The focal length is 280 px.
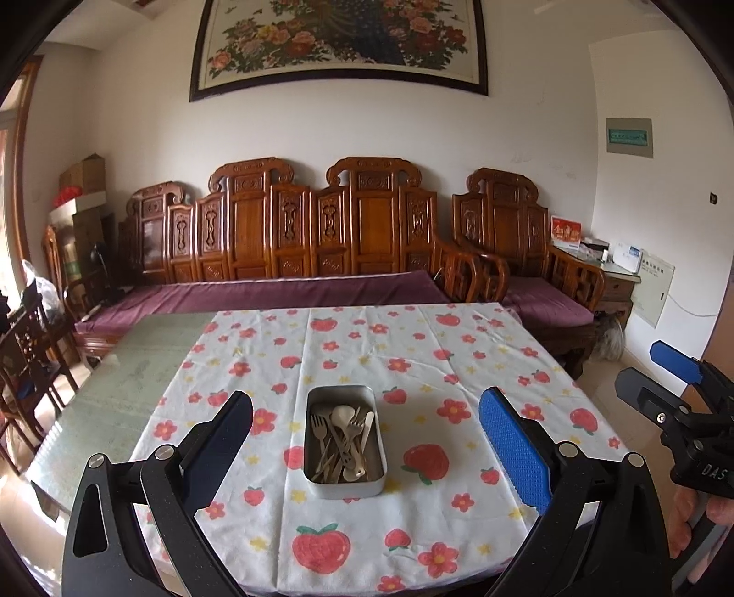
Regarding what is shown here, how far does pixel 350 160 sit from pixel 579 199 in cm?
165.2

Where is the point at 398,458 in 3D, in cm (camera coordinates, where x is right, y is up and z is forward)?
(5.3, -24.5, 42.8)

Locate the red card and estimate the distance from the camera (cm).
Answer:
(565, 233), 151.3 cm

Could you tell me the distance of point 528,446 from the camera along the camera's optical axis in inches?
2.89

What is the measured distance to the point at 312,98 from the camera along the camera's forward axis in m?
1.207

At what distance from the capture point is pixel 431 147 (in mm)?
1380

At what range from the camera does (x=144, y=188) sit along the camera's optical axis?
1.268m

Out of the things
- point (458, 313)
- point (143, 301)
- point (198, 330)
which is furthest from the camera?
point (143, 301)

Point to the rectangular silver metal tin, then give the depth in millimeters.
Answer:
(344, 442), 447 millimeters

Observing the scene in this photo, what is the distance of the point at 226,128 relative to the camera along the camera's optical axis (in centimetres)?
122.6

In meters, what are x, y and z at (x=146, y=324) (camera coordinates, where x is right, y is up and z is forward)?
(-0.798, -0.043, 0.795)

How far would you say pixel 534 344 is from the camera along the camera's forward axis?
72.7cm

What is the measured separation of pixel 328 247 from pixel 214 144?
0.956 metres

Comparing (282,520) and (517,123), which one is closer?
(282,520)

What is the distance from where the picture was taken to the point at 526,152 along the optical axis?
138.2cm

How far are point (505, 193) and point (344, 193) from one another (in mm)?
965

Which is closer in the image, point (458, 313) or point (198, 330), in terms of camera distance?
point (198, 330)

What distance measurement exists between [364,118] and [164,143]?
125.8 centimetres

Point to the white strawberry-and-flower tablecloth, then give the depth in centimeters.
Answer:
(426, 367), 64.8 centimeters

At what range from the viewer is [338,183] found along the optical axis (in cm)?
141.0
